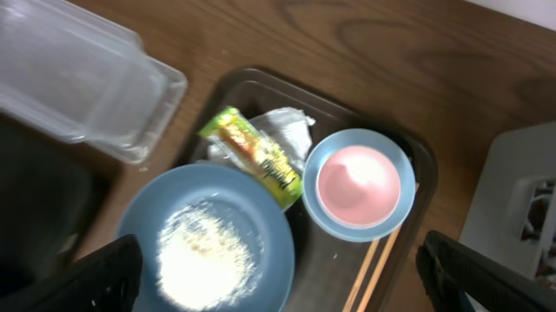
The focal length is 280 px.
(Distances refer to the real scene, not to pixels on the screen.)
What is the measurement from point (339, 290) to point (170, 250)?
21.0 cm

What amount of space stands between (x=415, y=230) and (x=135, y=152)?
37.0cm

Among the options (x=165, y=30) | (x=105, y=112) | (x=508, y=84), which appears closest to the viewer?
(x=105, y=112)

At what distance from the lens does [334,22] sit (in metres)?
0.391

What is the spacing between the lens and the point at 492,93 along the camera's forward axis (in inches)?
14.05

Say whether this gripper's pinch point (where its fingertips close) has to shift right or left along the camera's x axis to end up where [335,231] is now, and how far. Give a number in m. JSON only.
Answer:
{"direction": "right", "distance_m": 0.065}

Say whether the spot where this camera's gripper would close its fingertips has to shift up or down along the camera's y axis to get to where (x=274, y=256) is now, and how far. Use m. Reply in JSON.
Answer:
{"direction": "down", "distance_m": 0.084}

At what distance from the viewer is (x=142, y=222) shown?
331 millimetres

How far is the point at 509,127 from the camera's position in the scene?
1.143 ft

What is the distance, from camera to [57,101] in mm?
397

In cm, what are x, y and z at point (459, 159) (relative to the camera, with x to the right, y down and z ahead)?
(22.8, 0.6, 34.7)

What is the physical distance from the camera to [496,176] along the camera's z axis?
1.032 ft

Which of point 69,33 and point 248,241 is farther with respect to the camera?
point 69,33

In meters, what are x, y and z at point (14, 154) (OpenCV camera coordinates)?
(-0.365, 0.000, 0.390)

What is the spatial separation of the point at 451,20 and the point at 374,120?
7.02 inches

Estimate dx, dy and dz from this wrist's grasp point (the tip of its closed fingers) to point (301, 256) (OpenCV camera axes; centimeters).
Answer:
(3.1, 8.9, 24.5)

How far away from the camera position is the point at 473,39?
37.0 centimetres

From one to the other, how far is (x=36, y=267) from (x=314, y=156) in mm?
385

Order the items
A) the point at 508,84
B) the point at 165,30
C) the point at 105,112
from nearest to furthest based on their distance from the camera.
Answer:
the point at 105,112 → the point at 508,84 → the point at 165,30

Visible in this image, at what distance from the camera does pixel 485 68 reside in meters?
0.363

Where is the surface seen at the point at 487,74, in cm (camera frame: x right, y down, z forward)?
(27.5, -10.5, 36.2)

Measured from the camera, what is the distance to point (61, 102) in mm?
397

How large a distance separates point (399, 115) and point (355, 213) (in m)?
0.142

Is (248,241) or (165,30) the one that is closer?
(248,241)

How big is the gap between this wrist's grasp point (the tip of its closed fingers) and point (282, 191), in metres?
0.235

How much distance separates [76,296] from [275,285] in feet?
0.909

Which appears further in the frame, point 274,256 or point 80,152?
point 80,152
